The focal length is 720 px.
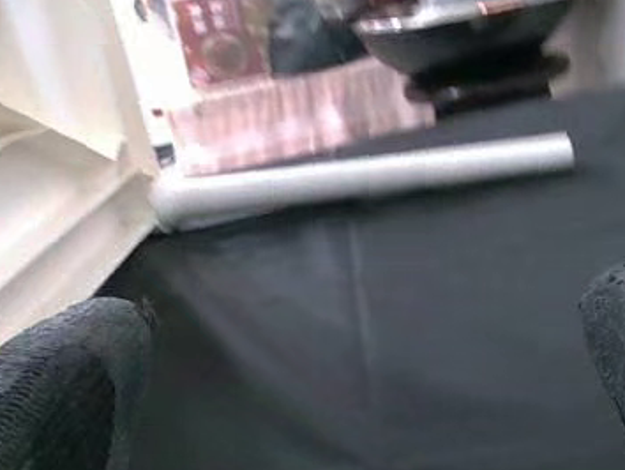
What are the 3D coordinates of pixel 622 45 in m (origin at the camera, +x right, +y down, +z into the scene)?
(0.459, -0.281, 1.059)

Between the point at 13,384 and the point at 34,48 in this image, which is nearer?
the point at 13,384

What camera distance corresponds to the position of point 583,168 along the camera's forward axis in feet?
1.902

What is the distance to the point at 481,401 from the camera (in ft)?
1.055

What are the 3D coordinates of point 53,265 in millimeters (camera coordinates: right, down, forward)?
(-155, 19, 430)

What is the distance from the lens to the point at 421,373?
1.156ft

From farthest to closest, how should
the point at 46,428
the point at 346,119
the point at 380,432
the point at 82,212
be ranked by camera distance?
the point at 346,119
the point at 82,212
the point at 380,432
the point at 46,428

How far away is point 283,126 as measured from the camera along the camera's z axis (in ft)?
4.560

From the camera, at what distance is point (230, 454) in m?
0.323

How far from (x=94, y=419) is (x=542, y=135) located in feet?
2.189

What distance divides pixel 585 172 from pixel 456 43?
0.525m

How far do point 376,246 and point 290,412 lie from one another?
0.195 metres

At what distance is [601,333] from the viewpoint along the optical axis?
96 millimetres

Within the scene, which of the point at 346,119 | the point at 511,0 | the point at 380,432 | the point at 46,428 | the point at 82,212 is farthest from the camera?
the point at 346,119

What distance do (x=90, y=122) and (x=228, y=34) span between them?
0.920 m

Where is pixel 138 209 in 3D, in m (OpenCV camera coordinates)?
(-0.136, -0.020, 0.562)

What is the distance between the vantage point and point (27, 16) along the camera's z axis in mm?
418

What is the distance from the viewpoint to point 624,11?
103.3 centimetres

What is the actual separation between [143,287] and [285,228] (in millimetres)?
126

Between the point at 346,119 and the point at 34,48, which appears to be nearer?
the point at 34,48

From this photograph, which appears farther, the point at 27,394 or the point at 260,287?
the point at 260,287

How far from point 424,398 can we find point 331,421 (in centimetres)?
4.5

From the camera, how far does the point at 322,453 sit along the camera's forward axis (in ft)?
1.024
